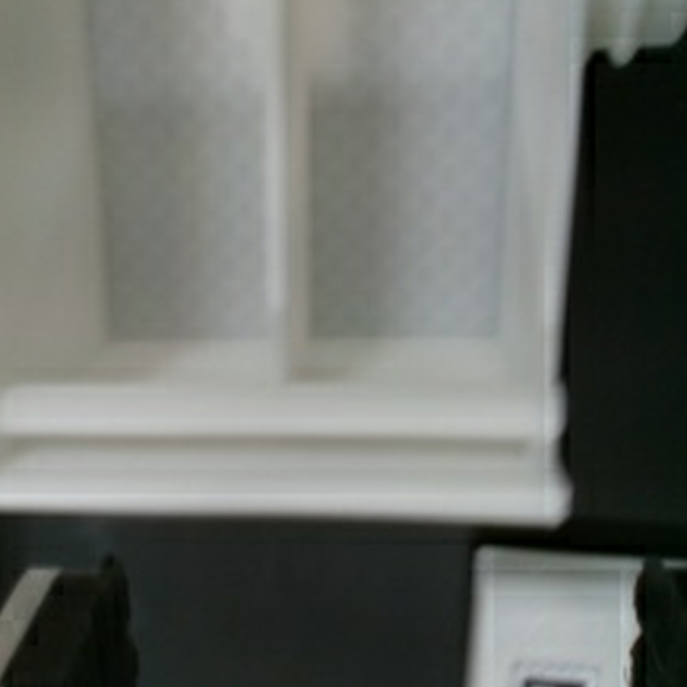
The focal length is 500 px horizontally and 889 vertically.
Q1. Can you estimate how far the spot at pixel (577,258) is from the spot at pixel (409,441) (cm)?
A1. About 7.4cm apart.

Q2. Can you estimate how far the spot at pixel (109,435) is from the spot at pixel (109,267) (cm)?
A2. About 5.6cm apart.

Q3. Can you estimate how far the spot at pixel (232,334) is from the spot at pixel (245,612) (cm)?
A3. About 5.9cm apart.

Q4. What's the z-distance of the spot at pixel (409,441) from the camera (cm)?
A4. Maybe 10.9cm.

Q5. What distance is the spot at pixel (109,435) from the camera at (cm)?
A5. The camera is 11.3cm from the spot at pixel (109,435).

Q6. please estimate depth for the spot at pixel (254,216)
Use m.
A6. It's about 0.153m away.

